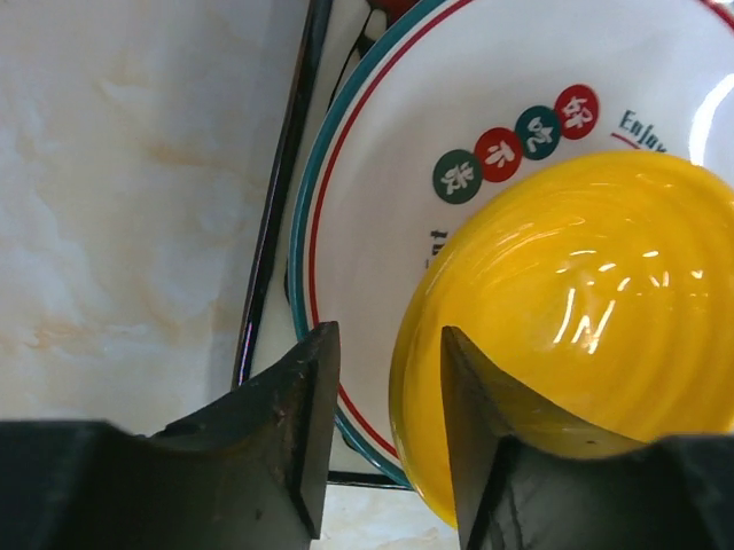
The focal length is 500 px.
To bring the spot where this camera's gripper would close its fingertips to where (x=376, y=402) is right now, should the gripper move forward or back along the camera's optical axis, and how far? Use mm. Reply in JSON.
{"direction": "forward", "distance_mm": 24}

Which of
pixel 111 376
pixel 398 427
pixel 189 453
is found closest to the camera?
pixel 189 453

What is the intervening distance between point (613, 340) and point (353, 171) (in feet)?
0.330

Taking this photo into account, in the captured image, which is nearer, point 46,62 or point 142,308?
point 46,62

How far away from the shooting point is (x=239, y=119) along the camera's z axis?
0.164m

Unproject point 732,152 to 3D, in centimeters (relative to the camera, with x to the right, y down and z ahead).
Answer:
(13.8, -4.6, 18.0)

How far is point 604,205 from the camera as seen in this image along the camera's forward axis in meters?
0.136

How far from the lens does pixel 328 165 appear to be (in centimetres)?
14.3

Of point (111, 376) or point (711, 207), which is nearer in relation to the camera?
point (711, 207)

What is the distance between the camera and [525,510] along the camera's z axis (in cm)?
5.7

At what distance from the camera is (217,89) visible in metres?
0.161

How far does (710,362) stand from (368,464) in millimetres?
124

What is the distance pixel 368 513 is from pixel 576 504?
19.2cm

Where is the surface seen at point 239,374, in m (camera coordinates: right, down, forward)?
(-0.043, 0.033, 0.168)

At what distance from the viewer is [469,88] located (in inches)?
6.17

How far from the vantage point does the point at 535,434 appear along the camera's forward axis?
70mm

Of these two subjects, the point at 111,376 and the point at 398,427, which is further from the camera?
the point at 111,376

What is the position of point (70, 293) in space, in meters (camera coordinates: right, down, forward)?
(-0.099, 0.006, 0.169)

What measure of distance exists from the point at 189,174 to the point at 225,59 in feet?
0.127

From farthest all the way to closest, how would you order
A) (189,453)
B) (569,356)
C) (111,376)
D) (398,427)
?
1. (111,376)
2. (569,356)
3. (398,427)
4. (189,453)

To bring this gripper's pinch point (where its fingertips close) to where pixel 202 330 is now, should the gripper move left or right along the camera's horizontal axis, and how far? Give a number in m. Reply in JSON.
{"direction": "left", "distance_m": 0.065}

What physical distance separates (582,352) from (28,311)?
0.602 feet

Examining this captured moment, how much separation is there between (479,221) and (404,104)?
0.049m

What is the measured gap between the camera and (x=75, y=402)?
179 millimetres

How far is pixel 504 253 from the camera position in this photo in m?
0.139

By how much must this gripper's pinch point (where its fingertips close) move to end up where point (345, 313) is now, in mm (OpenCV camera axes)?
(-13, -7, 14)

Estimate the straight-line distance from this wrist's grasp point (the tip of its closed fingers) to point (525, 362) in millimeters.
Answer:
46
